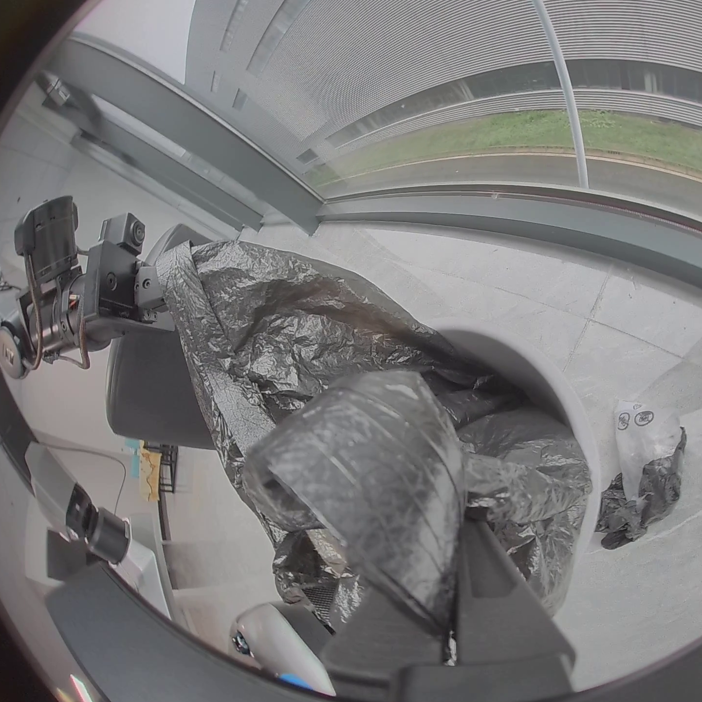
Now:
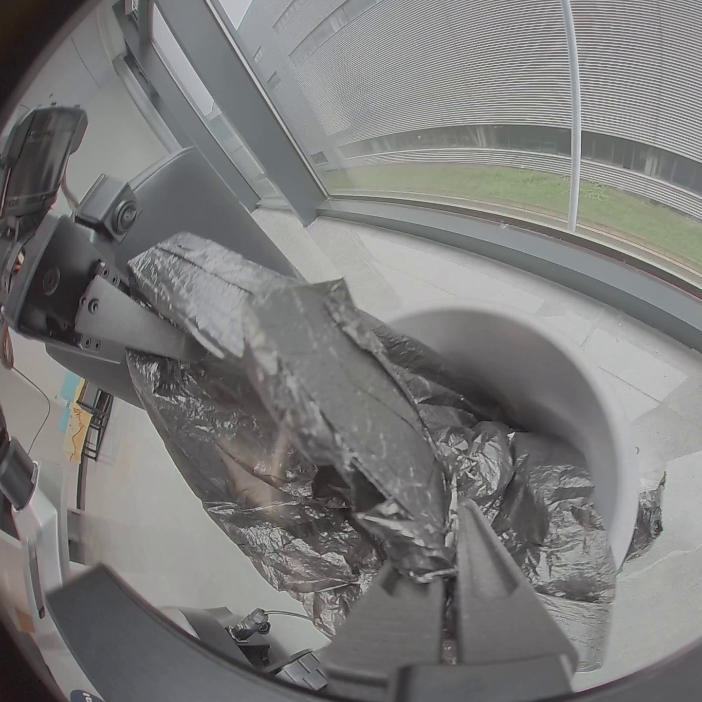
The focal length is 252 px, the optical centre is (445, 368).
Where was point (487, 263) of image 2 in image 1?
[489, 237]
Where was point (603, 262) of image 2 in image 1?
[605, 215]
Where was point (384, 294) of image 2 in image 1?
[398, 289]
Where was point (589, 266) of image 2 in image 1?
[591, 222]
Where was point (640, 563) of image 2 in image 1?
[667, 523]
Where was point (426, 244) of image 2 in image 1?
[427, 229]
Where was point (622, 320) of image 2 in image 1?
[635, 273]
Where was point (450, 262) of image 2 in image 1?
[453, 243]
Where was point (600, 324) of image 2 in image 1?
[612, 282]
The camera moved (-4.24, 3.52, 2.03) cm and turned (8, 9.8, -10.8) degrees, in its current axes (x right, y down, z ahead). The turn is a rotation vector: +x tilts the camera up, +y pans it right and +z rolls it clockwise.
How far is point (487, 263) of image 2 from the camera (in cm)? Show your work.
In image 1: (489, 237)
Lens distortion: too large to triangulate
Depth ≈ 50.9 cm
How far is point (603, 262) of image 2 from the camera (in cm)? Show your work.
In image 1: (605, 215)
Lens distortion: too large to triangulate
Depth ≈ 38.0 cm
